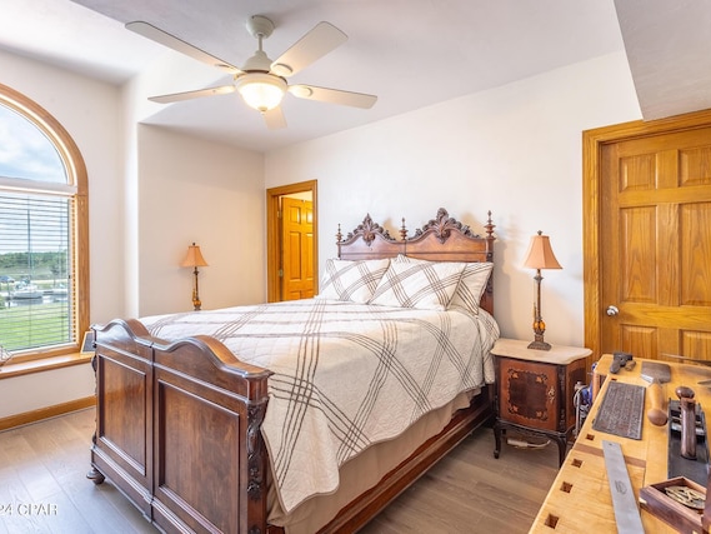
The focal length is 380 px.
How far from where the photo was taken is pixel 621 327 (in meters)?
2.61

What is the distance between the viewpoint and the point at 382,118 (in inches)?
146

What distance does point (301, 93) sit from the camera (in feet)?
7.68

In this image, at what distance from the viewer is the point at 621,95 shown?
248cm

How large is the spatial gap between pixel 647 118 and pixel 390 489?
269 cm

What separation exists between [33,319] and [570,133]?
4.76 meters

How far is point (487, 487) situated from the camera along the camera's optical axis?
2185mm

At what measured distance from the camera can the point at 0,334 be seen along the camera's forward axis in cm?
336

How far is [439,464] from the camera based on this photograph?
2445mm

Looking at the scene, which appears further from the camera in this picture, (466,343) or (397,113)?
(397,113)

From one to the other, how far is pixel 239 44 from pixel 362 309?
191 centimetres

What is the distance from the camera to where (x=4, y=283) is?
3365mm

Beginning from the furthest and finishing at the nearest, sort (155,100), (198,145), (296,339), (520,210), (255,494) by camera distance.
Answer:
(198,145)
(520,210)
(155,100)
(296,339)
(255,494)

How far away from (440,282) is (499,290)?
1.86 feet

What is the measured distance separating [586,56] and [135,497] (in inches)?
149

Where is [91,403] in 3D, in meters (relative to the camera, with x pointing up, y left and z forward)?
(-1.26, 2.44, 3.61)

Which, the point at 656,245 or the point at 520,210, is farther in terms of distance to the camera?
the point at 520,210

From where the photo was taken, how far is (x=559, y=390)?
7.57ft

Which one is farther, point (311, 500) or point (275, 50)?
point (275, 50)

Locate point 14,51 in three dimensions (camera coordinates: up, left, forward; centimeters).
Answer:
(180, 285, 328)

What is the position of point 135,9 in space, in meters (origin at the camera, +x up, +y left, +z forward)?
(1.38, 1.18, 2.08)

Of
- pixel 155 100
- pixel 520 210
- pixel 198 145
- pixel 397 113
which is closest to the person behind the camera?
pixel 155 100

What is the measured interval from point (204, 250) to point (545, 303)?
349 centimetres
